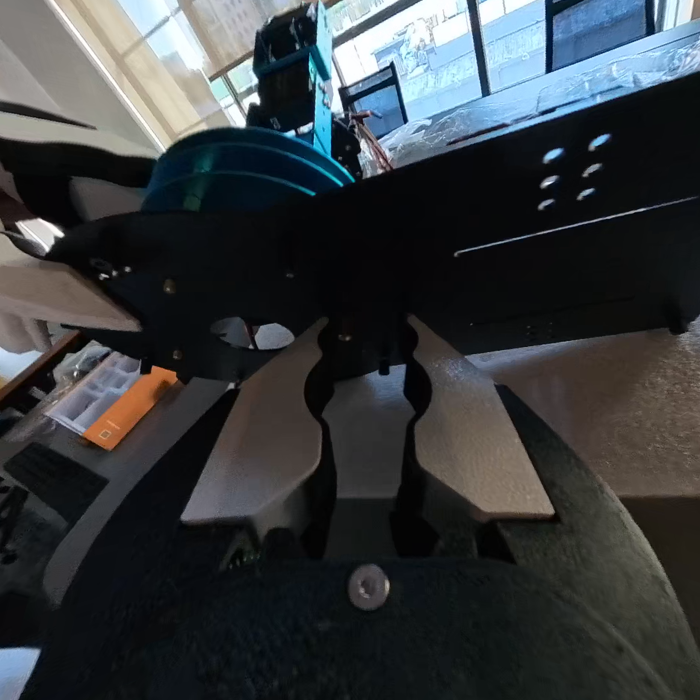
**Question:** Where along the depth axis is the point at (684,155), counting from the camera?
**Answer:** The point at (684,155) sits about 7.9 cm away.

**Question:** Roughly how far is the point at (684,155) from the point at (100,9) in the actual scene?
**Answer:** My estimate is 540.8 cm.

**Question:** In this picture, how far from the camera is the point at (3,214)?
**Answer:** I'd estimate 18.5 cm.

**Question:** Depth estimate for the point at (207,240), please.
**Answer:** Depth: 11.5 cm.

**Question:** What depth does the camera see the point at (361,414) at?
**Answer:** Estimated at 20.8 cm.

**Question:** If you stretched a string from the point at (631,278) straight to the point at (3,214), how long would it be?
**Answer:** approx 28.8 cm

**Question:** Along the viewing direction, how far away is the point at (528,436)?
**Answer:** About 7.6 cm from the camera.

